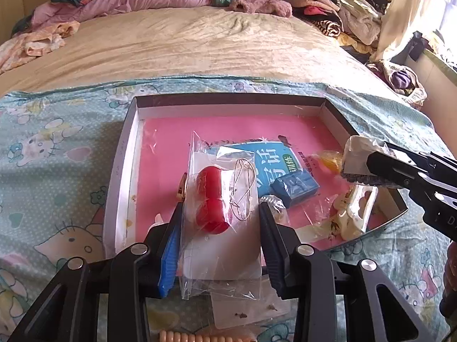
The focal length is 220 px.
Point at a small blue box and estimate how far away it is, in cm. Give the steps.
Location: (295, 185)
Endpoints: (285, 174), (300, 202)
Size in pixels = √((300 − 285)² + (202 − 174)²) = 32 px
Real size ≈ 3.1 cm
Distance from the camera = focal length × real size / size in pixels = 220 × 3.1 / 32 = 21.3 cm
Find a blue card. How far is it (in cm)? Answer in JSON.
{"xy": [271, 161], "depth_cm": 25.2}
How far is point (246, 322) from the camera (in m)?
0.13
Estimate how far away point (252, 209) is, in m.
0.11
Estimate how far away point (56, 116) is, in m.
0.28
